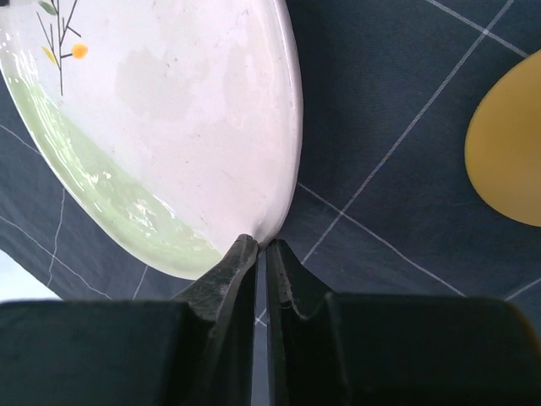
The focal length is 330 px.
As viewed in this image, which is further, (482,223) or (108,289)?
(108,289)

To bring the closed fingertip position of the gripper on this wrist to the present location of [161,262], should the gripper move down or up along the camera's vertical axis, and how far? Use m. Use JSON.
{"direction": "down", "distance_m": 0.019}

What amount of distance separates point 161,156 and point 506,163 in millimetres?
162

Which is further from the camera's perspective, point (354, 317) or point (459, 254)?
point (459, 254)

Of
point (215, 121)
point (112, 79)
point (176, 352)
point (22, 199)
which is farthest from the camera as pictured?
point (22, 199)

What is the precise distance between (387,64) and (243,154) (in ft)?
0.238

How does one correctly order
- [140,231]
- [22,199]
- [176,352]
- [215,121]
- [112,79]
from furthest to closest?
[22,199] > [140,231] > [112,79] > [215,121] > [176,352]

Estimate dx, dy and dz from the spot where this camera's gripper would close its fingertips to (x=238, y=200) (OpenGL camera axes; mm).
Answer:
(-12, 19, -8)

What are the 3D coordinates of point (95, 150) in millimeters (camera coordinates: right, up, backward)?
(-106, 30, -202)

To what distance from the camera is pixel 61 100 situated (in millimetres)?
198

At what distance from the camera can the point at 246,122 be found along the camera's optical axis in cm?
13.7

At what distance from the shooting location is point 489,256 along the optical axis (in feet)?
0.509

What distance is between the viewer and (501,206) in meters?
0.144

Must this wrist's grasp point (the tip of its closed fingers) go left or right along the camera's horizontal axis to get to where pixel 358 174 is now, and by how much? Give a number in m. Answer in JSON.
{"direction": "right", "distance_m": 0.047}

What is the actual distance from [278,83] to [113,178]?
5.30 inches

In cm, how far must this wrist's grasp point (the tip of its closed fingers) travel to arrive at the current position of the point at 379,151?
6.9

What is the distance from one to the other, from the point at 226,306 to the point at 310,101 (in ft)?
0.384

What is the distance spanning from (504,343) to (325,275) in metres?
0.168

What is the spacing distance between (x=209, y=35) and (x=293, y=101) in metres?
0.049

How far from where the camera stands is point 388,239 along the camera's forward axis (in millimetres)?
171

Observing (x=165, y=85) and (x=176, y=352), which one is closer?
(x=176, y=352)

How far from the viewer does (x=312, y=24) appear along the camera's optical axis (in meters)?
0.145

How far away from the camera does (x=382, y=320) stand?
0.031m

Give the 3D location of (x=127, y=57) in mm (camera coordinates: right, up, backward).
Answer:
(-70, 71, -163)

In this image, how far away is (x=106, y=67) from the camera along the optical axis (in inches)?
6.77

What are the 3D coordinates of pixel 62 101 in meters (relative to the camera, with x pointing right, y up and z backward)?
(-0.125, 0.059, -0.198)

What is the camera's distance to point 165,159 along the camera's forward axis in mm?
178
